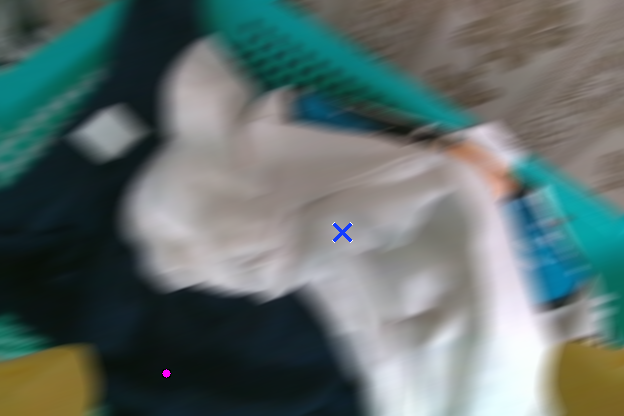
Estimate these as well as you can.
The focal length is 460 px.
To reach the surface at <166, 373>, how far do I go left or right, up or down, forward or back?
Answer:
6.9 centimetres to the left, 9.5 centimetres down and 8.5 centimetres forward in the gripper frame.
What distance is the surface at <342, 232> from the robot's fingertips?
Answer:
About 11.6 centimetres straight-line.
